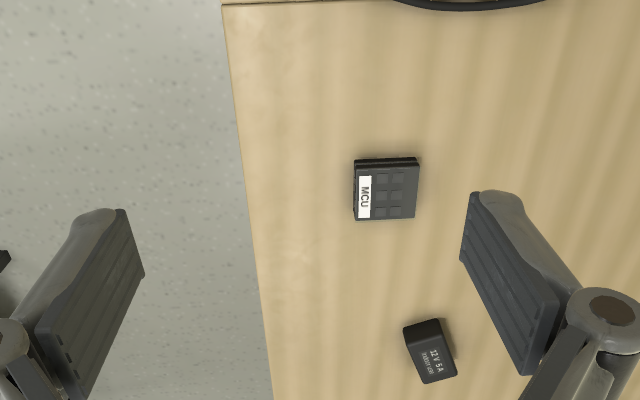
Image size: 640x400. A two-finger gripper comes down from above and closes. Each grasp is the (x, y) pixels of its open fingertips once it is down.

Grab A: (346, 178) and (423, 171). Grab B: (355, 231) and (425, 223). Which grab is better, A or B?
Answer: A

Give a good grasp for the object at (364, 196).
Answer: [[344, 188], [422, 185]]

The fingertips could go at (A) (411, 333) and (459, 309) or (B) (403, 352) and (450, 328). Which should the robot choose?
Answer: B

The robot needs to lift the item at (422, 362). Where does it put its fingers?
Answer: [[404, 353], [453, 339]]

